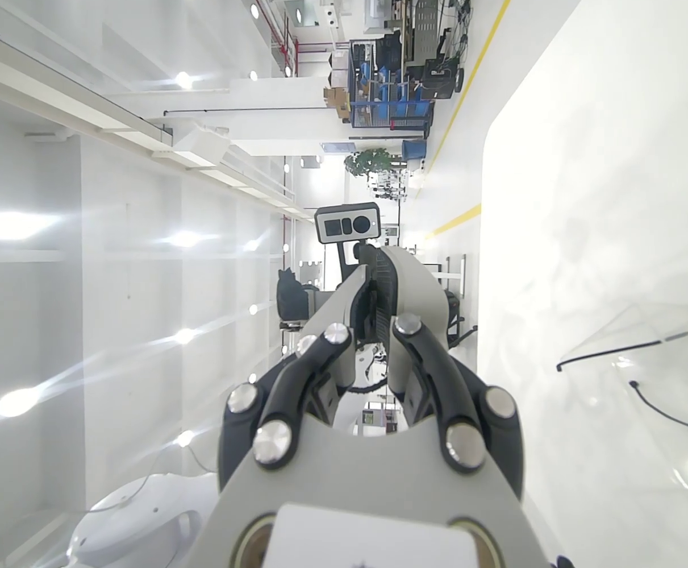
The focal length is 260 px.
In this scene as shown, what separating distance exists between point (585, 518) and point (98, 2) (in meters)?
6.300

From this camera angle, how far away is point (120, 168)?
4.132 metres

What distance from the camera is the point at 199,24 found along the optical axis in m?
4.390

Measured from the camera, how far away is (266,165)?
6352mm

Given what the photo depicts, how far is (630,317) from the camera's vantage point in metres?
0.183

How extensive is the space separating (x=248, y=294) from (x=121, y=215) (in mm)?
2627

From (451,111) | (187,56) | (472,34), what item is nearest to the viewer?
(472,34)

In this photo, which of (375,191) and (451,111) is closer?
(451,111)

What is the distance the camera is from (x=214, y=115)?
16.235 ft

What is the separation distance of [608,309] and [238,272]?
20.389ft

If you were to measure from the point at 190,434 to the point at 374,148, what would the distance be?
21.135ft

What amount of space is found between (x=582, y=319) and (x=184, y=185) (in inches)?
235.78

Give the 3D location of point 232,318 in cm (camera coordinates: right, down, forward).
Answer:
(-229.3, 67.2, 565.7)

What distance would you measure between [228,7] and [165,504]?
7.373m

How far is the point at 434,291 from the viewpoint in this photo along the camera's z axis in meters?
0.108

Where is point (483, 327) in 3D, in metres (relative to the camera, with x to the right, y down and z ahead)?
(0.282, 0.086, 0.487)

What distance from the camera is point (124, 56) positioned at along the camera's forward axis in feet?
12.673

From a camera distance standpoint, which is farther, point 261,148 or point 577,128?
point 261,148

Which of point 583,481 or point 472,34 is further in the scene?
point 472,34

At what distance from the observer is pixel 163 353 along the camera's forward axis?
180.54 inches

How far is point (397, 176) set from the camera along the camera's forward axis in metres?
5.821

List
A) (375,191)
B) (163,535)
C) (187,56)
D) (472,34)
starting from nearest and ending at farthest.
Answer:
(163,535) → (472,34) → (187,56) → (375,191)

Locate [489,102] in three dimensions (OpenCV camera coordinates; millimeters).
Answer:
(1312, -1637, 2008)
